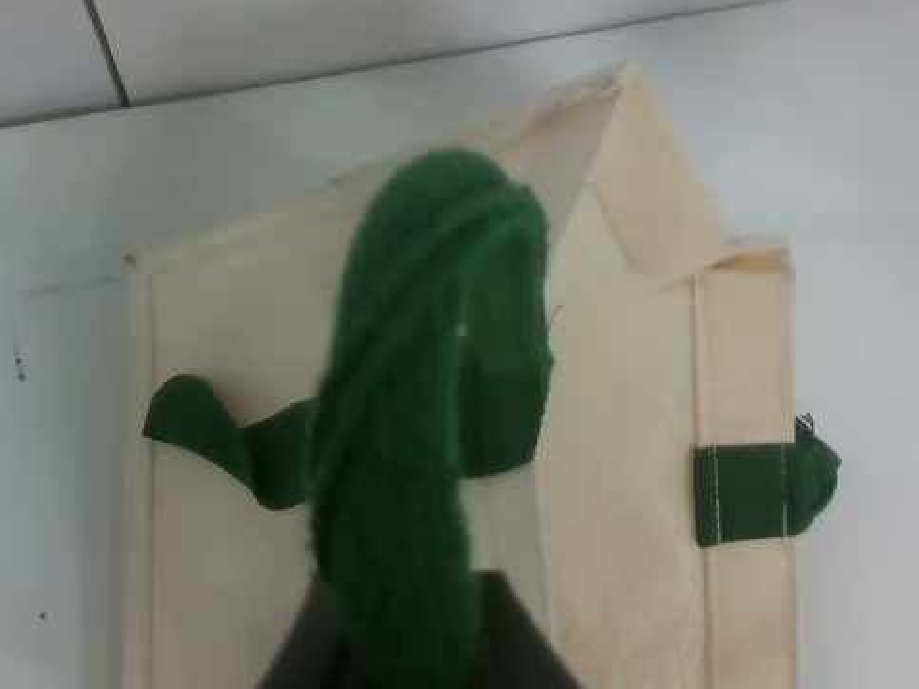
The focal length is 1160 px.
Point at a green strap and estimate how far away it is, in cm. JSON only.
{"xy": [764, 490], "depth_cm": 46.8}
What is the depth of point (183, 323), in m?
0.49
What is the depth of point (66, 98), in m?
0.55
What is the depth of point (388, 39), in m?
0.54
